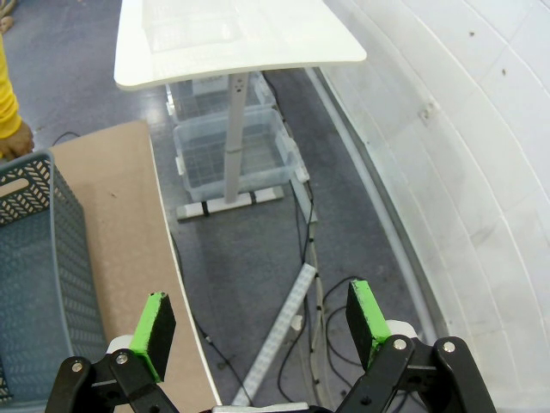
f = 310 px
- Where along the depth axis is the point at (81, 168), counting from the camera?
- 445 mm
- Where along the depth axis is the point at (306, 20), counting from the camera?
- 705 mm
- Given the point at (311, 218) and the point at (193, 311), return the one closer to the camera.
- The point at (193, 311)
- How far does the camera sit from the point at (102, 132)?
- 477 mm
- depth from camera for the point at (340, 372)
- 1189 mm
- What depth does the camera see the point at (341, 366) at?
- 1199 mm
